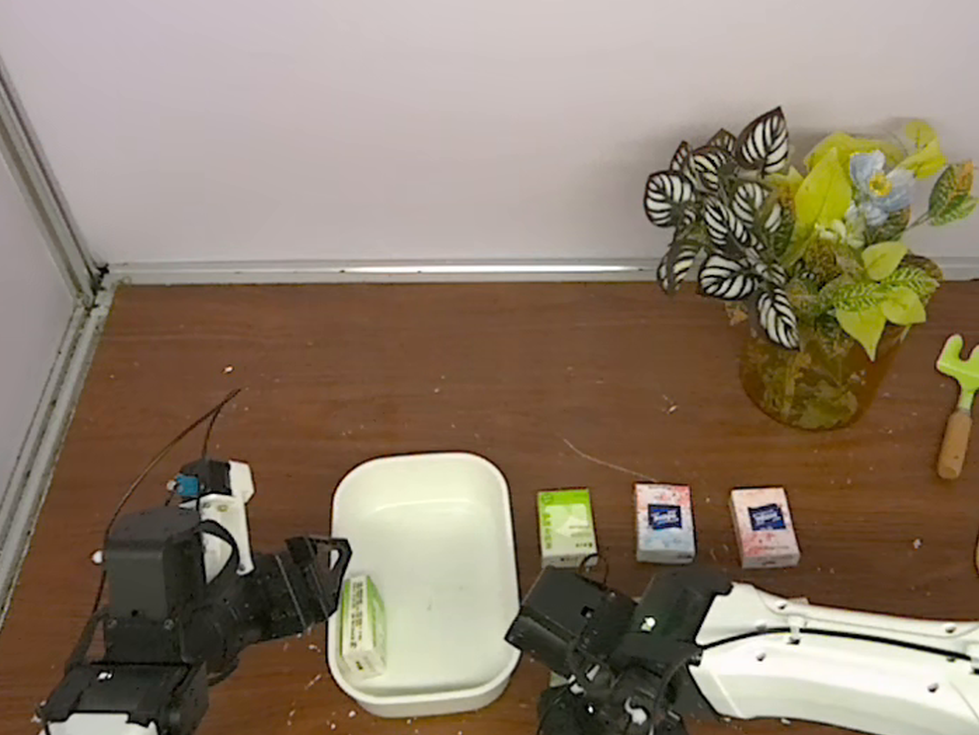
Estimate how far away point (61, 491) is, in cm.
105.9
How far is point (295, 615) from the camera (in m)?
0.76
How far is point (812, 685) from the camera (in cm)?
53.8
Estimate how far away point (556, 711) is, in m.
0.75
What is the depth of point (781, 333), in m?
0.88
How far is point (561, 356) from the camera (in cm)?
115.6
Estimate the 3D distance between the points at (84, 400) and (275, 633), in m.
0.49
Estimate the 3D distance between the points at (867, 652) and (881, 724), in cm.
4.0
